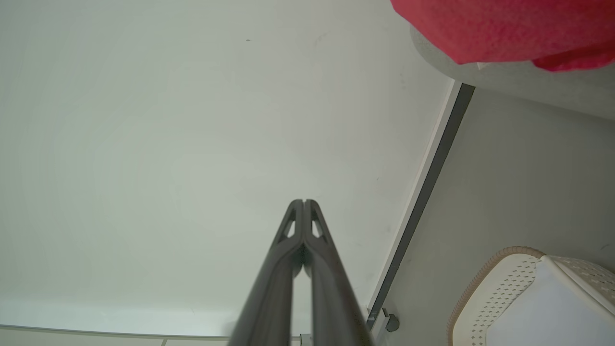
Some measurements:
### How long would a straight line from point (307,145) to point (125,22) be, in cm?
They're about 39 cm apart.

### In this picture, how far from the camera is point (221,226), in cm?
58 cm from the camera.

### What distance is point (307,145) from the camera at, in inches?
About 20 in.

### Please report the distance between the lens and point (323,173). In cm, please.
Roughly 55 cm.

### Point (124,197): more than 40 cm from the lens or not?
yes

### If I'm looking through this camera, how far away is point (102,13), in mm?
Depth: 365 mm.

